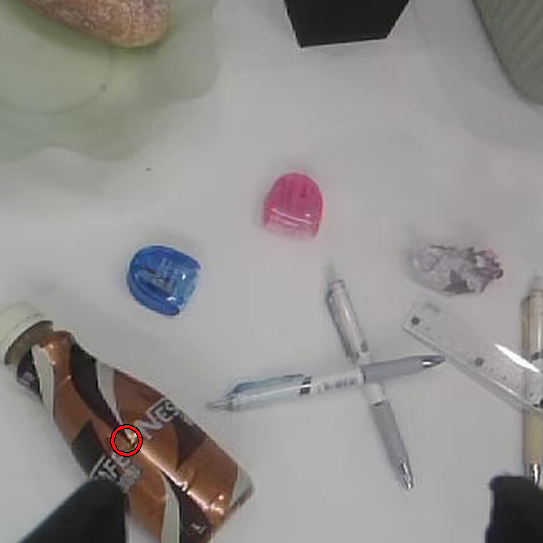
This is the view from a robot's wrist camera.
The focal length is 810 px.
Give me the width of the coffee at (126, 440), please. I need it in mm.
52 millimeters
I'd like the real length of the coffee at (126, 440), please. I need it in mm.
164 millimeters
